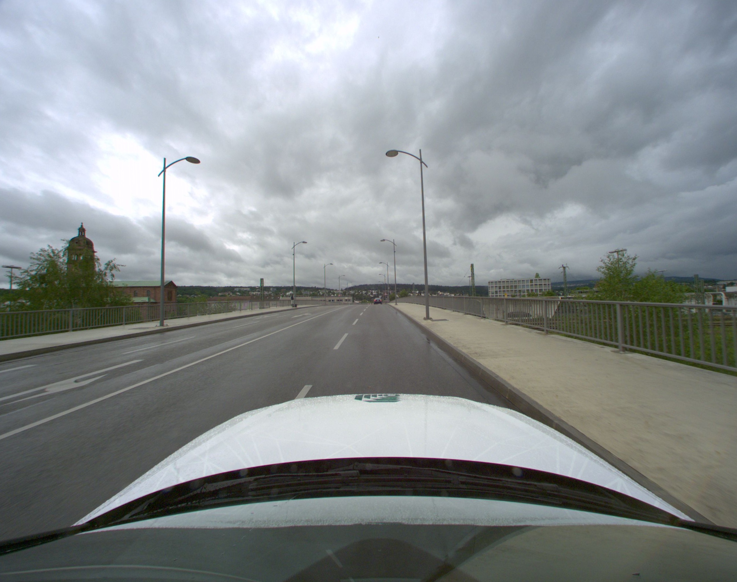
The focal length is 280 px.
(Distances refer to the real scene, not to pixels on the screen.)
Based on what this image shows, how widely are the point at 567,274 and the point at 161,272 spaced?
90519 millimetres

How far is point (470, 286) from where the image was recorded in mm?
59968

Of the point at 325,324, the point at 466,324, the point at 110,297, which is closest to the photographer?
the point at 466,324

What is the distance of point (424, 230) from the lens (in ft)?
46.0

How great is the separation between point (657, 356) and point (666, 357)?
676 millimetres

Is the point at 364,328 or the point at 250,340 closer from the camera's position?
the point at 250,340

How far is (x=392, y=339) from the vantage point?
753cm

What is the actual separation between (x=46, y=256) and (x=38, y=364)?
75.9ft

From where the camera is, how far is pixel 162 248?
46.1ft

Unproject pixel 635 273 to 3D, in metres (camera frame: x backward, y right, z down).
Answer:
(-11.95, 11.33, -0.68)

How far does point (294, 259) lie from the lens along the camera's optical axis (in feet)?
120

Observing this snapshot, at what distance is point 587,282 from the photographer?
498 inches

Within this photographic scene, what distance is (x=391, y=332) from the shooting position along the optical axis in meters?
9.10

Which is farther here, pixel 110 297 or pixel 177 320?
pixel 110 297

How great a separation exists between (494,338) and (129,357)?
7731mm

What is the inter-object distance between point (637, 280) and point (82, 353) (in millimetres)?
18342

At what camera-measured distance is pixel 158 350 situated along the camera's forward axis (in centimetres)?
641

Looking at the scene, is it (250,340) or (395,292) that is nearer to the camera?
(250,340)

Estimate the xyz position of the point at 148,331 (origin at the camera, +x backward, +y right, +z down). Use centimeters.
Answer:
(-1222, -997, 184)

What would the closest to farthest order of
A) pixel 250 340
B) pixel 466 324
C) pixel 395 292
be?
pixel 250 340 → pixel 466 324 → pixel 395 292

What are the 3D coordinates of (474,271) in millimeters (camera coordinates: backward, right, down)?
(-49271, 18000, -3187)

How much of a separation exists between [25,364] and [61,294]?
22481 millimetres

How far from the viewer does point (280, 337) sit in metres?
8.38
